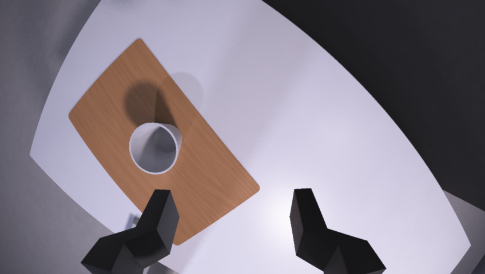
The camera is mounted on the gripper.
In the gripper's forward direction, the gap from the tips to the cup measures twenty-four centimetres.
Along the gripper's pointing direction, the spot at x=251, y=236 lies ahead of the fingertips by nineteen centimetres.
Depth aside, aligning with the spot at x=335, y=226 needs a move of twenty-two centimetres right and thirty-two centimetres down.
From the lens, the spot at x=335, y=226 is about forty-six centimetres away.
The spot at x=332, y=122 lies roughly thirty-five centimetres from the fingertips.
